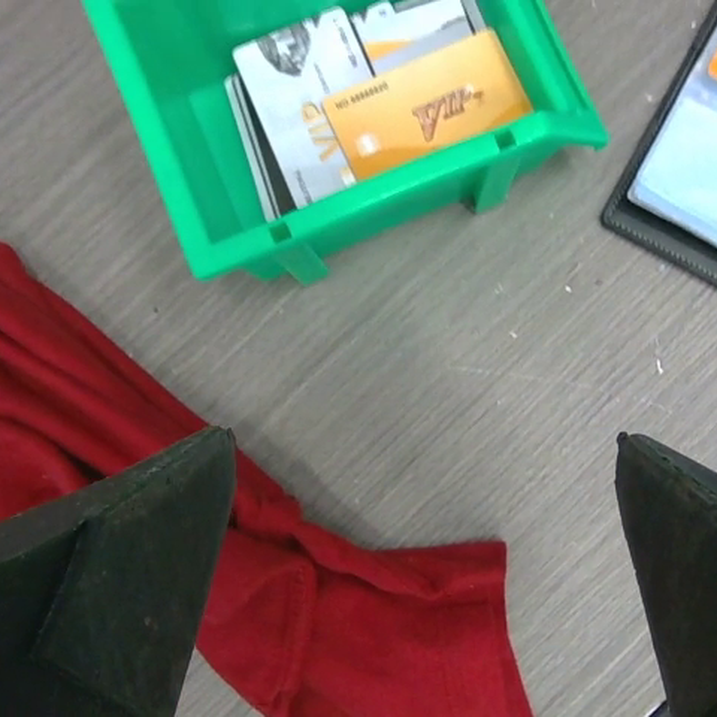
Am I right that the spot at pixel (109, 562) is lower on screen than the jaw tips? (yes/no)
Yes.

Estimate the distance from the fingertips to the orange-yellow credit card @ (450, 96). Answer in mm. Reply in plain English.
The gap is 195 mm.

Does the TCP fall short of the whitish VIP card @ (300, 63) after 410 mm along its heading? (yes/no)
no

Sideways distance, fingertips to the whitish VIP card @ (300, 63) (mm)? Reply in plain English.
Roughly 57 mm to the left.

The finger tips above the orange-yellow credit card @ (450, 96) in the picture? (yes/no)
No.

